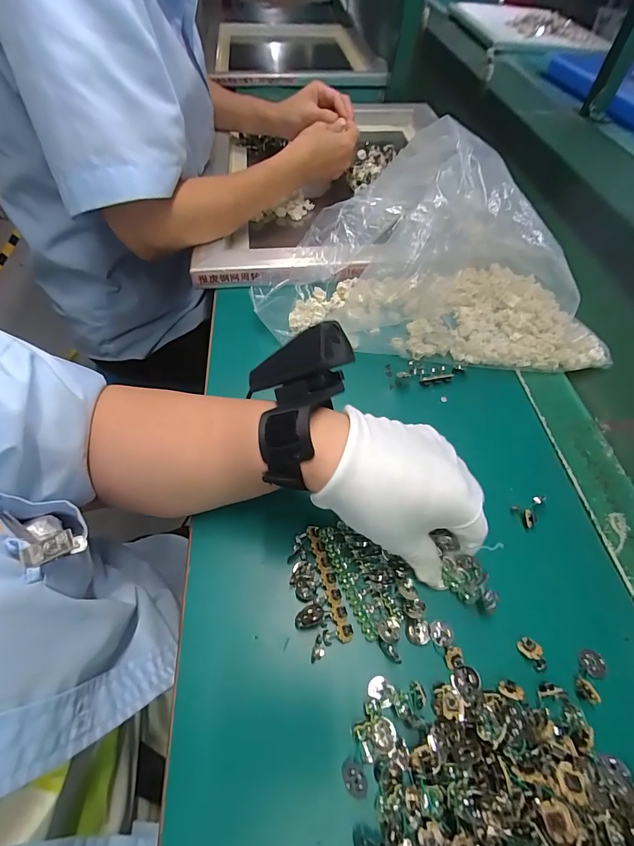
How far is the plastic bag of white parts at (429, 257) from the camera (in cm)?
37.3
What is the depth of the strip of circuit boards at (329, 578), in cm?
25.8
